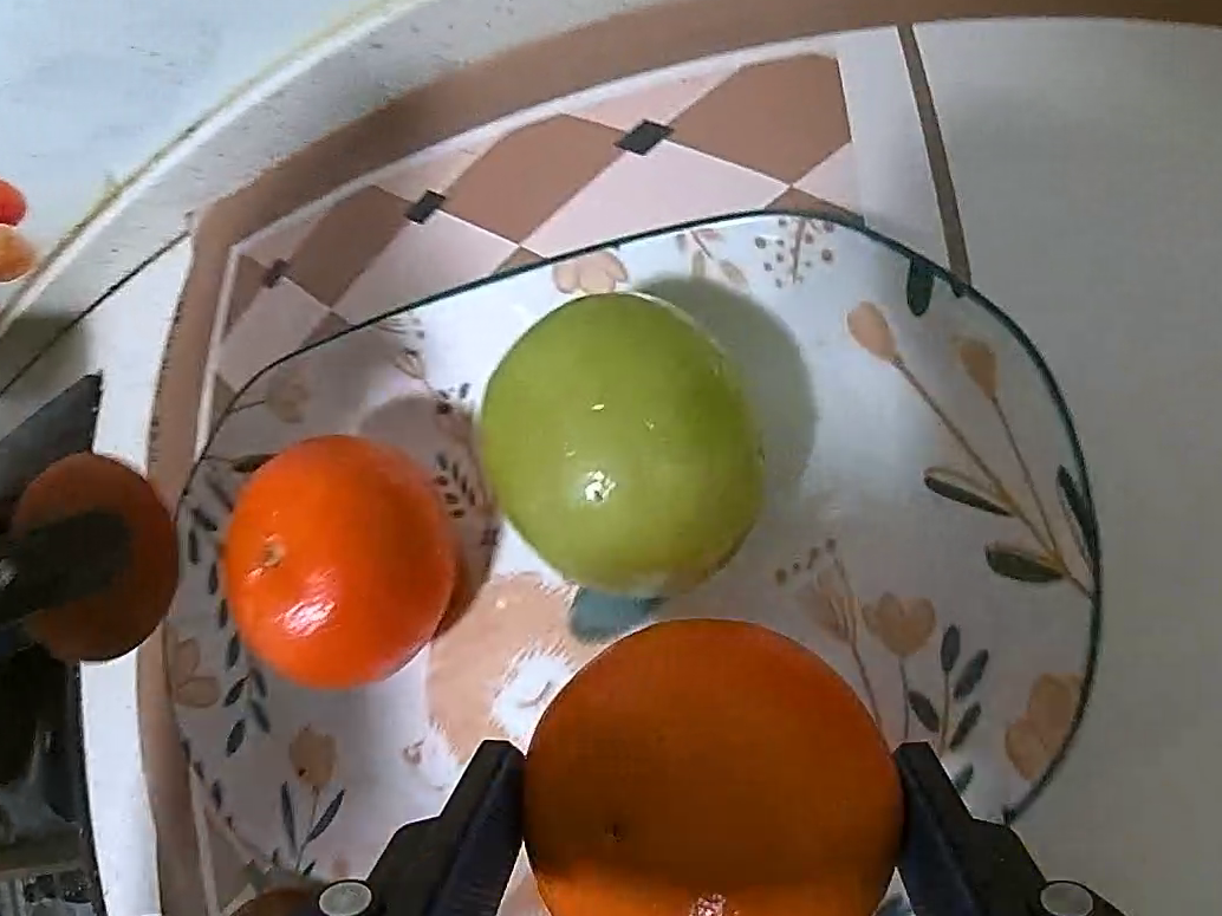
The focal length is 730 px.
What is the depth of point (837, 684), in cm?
10.1
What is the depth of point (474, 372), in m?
0.186
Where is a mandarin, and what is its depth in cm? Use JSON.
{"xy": [710, 786], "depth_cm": 8.8}
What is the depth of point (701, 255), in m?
0.156
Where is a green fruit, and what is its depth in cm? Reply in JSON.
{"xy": [619, 440], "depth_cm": 12.4}
